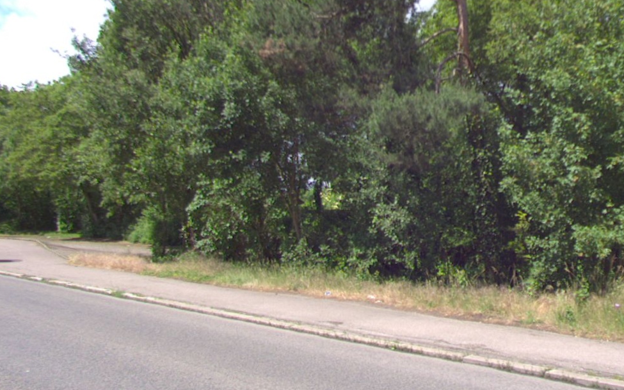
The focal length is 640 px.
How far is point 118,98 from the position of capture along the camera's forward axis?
72.1ft

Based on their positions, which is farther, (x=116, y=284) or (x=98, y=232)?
(x=98, y=232)

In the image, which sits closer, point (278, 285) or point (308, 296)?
point (308, 296)

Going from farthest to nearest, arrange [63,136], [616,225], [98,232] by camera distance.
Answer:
[98,232], [63,136], [616,225]

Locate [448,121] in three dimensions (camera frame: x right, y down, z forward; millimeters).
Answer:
(2139, -1106, 9735)

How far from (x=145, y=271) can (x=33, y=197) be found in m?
43.0

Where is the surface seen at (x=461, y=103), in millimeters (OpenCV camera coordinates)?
(2361, -1403, 9836)

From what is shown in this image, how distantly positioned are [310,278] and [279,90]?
406 centimetres

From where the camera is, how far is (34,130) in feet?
139

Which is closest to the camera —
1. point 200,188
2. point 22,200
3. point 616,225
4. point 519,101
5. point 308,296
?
point 616,225

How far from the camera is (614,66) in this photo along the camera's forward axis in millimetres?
9087

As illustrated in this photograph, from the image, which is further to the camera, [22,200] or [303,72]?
[22,200]

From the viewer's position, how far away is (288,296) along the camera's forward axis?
12146mm

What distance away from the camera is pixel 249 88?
44.4 ft

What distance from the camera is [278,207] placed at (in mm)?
18681

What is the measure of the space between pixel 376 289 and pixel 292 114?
5.21 m

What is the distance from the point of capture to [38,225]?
56.9m

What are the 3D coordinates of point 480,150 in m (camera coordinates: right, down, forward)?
(3.47, -0.89, 12.79)

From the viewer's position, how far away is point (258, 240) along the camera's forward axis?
18.3 m

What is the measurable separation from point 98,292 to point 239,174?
220 inches

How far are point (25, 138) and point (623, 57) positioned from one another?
41158mm

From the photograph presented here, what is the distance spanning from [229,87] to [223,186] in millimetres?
4588

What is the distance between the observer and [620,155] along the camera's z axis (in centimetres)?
860
